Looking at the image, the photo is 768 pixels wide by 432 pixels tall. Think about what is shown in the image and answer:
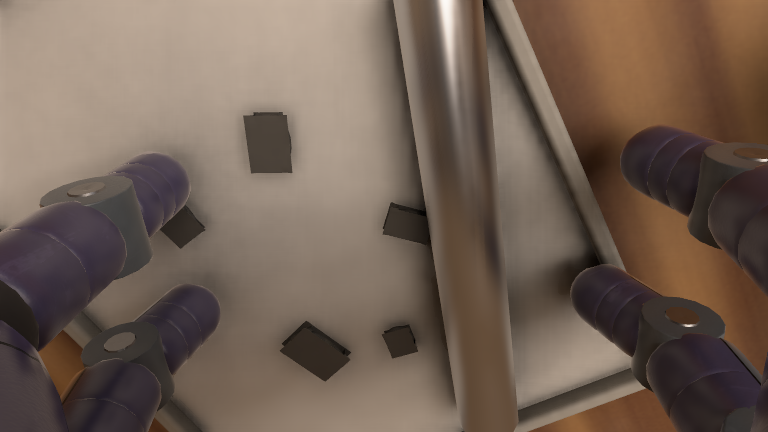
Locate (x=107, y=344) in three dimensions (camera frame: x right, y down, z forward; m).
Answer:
(-0.074, 0.034, 0.136)

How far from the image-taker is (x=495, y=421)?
176 millimetres

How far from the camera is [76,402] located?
11.7cm

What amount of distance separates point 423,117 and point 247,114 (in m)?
0.055

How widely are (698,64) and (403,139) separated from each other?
90 millimetres

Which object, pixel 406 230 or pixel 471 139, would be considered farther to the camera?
pixel 406 230

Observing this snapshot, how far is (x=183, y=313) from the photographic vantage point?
151 mm

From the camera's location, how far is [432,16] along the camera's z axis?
4.69 inches

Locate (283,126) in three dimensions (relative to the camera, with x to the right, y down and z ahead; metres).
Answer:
(-0.029, -0.026, 0.149)

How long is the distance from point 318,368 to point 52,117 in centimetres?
12.0

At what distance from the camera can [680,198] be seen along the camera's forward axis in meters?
0.121

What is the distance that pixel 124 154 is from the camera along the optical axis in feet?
0.518

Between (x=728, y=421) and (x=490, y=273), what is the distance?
0.067 meters

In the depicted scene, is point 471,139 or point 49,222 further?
point 471,139

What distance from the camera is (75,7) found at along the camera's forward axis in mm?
139

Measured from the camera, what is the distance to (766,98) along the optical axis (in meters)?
0.156

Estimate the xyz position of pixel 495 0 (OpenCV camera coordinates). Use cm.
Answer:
(2.8, -5.5, 13.0)

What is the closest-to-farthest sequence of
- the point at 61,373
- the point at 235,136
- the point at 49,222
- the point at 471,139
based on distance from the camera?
the point at 49,222 → the point at 471,139 → the point at 235,136 → the point at 61,373

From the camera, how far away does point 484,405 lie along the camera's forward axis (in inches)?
6.78

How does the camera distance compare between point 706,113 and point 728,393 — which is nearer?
point 728,393

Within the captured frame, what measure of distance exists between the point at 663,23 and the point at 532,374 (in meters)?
0.128

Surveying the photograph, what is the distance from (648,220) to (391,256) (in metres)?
0.089

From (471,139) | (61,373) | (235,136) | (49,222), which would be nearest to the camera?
(49,222)
